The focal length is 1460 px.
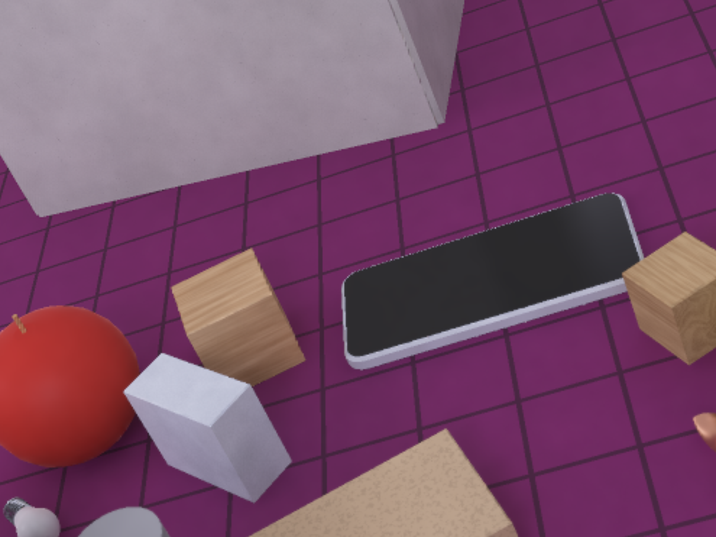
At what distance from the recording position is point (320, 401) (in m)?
0.69

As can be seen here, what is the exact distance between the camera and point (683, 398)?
0.61 meters

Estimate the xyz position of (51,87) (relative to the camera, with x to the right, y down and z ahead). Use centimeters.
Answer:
(-18.1, -10.7, 85.7)

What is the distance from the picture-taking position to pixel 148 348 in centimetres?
77.1

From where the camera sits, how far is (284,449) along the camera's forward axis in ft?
2.16

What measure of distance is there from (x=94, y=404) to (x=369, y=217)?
7.68 inches

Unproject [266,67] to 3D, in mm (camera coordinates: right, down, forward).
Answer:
(-52, -114, 827)

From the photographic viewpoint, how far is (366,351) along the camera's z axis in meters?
0.69

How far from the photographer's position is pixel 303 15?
2.631ft

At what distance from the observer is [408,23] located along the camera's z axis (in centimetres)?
80.6

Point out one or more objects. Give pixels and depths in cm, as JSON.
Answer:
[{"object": "phone", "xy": [488, 281], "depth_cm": 70.0}, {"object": "bulb", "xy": [32, 524], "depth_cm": 66.4}, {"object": "cube", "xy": [686, 297], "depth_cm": 60.5}, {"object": "box", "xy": [209, 426], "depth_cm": 62.3}]

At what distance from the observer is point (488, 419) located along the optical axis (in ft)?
2.10
